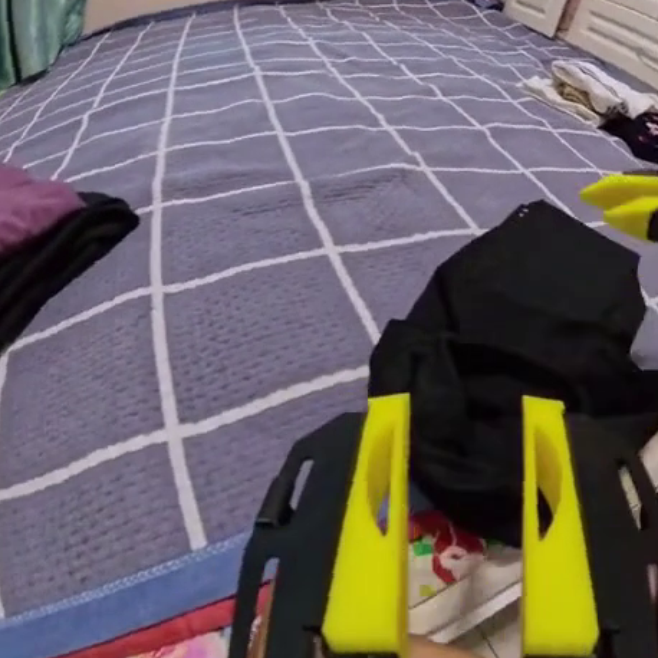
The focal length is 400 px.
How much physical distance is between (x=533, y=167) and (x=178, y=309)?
1.865 ft

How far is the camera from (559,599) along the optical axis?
5.1 centimetres

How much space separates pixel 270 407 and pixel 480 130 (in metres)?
0.636

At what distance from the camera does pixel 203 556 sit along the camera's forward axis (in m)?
0.228

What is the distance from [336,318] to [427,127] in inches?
18.88

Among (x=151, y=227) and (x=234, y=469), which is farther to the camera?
(x=151, y=227)

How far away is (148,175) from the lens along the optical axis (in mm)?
527

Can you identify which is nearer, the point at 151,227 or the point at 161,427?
the point at 161,427

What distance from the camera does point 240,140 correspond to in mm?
594

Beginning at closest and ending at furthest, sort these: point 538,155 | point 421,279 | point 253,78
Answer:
point 421,279, point 538,155, point 253,78

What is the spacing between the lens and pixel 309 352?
334mm

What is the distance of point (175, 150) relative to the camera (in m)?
0.574

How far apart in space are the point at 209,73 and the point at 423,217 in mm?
697

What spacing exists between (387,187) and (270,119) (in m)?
0.277

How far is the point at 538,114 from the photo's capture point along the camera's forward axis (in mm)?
755

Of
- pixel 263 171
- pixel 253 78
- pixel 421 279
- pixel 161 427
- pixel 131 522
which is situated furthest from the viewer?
pixel 253 78

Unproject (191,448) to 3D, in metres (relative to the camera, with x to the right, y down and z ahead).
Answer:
(-0.101, 0.079, 0.279)

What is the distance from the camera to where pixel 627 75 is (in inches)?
40.11

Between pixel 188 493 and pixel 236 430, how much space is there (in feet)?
0.183

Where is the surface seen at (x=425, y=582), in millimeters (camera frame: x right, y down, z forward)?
(53, 160, 219)

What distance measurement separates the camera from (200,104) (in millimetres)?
703

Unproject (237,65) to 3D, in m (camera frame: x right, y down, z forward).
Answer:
(-0.251, -0.608, 0.866)

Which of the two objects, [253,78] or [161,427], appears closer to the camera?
[161,427]
